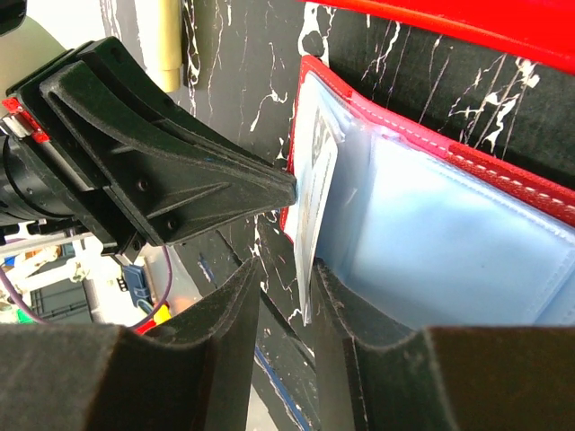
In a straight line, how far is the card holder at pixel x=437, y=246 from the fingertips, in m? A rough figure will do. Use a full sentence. Measured from the fingertips, the card holder at pixel x=437, y=246 is 0.06 m away.
